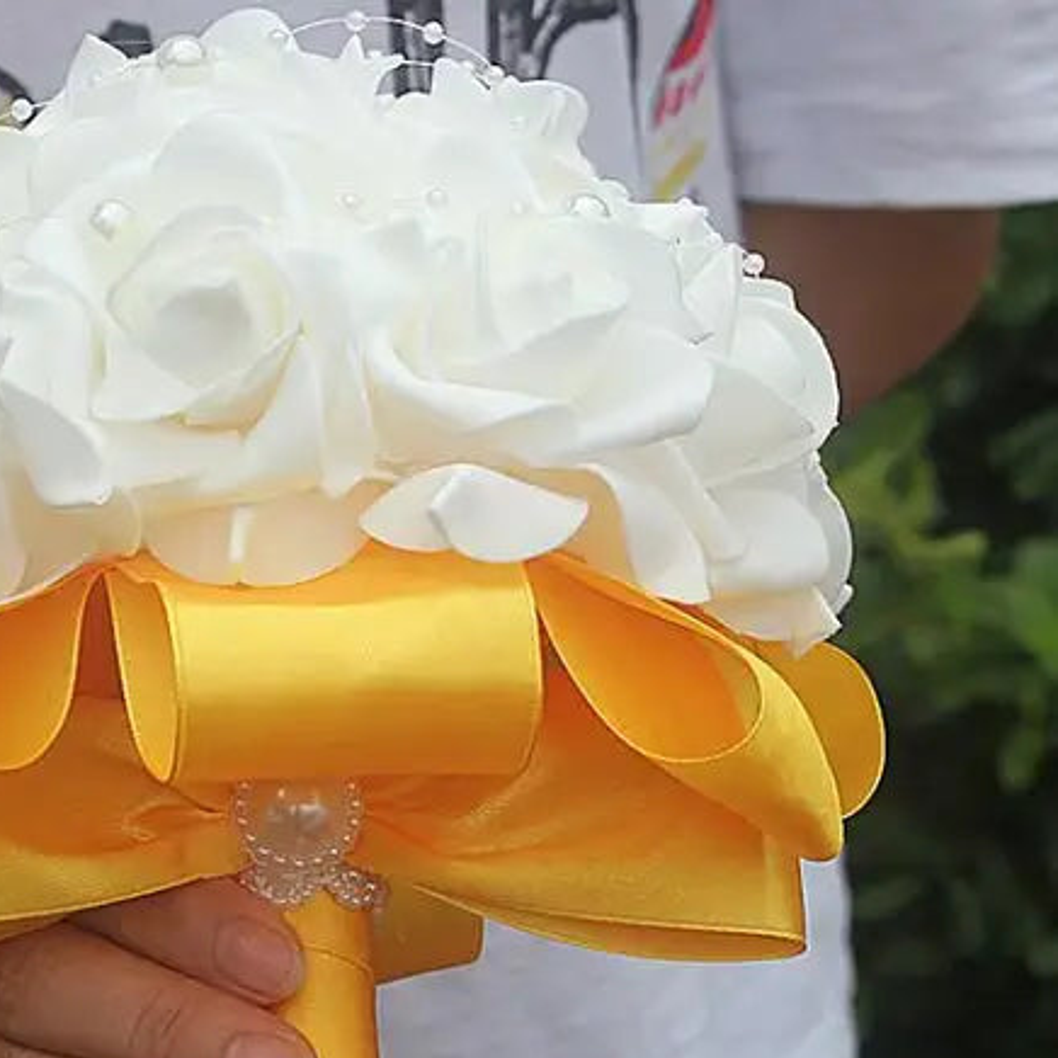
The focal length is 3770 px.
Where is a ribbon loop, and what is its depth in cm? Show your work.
Location: (333, 673)
Opposite edges: (124, 678), (537, 668)
Size in pixels = sqrt((537 - 124)**2 + (678 - 668)**2) = 413 px
True size ~ 6.7 cm
Depth = focal length * true size / size in pixels = 3770 * 6.7 / 413 = 61.2 cm
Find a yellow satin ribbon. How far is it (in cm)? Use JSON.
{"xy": [297, 683], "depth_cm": 60.7}
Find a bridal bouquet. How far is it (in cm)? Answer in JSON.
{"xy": [289, 593], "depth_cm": 62.1}
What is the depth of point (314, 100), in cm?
66.9
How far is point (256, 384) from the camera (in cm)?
62.3
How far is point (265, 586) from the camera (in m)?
0.623
